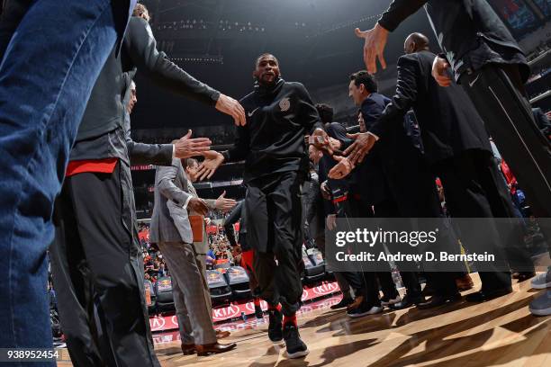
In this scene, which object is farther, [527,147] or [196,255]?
[196,255]

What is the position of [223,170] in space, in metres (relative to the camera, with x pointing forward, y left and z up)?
(24.91, 3.19, 0.80)

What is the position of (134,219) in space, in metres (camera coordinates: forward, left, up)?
(1.51, 0.53, -0.13)

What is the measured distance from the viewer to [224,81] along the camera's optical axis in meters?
20.2

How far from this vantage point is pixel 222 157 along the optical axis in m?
2.75

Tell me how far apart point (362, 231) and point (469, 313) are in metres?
1.79

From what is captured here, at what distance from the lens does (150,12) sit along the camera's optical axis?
1448 cm

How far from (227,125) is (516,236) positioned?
22.3m

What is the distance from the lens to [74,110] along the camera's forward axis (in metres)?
0.64

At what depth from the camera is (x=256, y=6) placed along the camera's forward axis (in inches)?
645

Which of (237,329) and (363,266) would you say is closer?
(363,266)

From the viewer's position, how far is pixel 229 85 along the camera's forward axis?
20.5 m

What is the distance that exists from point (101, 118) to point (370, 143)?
150 centimetres

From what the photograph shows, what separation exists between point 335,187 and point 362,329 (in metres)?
1.68

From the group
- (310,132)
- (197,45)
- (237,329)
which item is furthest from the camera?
(197,45)

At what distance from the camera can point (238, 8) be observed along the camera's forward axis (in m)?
16.0

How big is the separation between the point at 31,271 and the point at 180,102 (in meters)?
21.0

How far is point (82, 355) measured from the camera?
148 cm

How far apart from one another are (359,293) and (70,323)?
10.5 feet

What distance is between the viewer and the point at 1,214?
511 millimetres

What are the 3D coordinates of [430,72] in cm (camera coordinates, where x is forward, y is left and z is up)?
(299, -115, 82)

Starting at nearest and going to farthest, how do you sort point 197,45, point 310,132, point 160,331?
point 310,132 < point 160,331 < point 197,45

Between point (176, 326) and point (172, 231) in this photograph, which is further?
point (176, 326)
